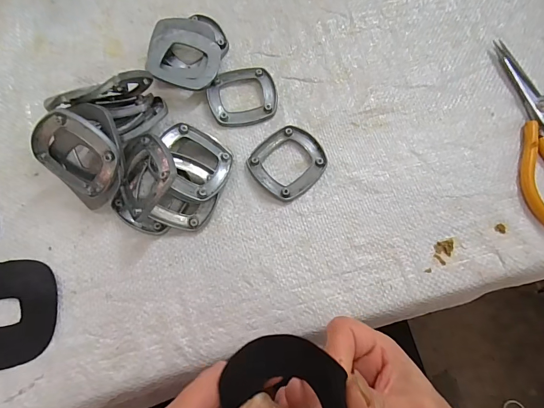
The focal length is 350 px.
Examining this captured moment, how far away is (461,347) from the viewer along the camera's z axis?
0.936m

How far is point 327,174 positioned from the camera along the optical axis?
29.8 cm

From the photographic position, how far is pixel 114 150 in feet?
0.802

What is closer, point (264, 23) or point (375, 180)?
point (375, 180)

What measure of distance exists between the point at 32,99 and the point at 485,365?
1.126 m

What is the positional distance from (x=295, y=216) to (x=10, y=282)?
0.227 m

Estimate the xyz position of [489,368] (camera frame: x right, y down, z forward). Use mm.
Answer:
(570, 434, 928)

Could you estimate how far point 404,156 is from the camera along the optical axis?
30.5cm

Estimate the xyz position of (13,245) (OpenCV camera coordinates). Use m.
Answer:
(-0.207, 0.033, 0.270)

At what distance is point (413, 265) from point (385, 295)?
0.108 ft

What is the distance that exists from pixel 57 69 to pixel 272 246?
26.3 centimetres

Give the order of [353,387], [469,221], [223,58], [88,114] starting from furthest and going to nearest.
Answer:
[223,58]
[469,221]
[88,114]
[353,387]

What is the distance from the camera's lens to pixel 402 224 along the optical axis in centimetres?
28.7

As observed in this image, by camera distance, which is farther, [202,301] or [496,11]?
[496,11]

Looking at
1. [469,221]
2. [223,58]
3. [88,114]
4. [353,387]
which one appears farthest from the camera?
[223,58]

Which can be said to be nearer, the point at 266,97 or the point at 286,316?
the point at 286,316

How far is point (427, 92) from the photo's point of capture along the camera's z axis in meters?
0.323

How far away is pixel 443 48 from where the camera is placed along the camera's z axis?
0.341m

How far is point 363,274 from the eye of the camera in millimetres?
274

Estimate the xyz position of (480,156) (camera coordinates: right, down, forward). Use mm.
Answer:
(181, -41, 307)

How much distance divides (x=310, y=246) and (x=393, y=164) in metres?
0.104

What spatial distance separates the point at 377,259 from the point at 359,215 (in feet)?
0.125

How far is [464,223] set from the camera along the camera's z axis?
0.289 meters
